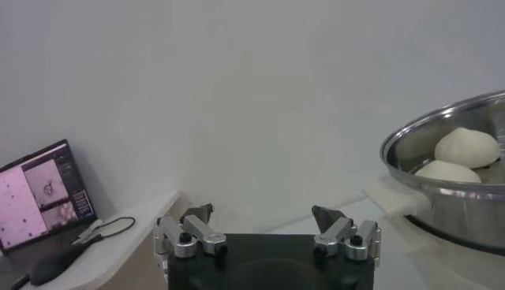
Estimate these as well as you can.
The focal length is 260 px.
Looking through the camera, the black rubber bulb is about 48.3 centimeters away.
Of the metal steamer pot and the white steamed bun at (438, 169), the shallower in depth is the metal steamer pot.
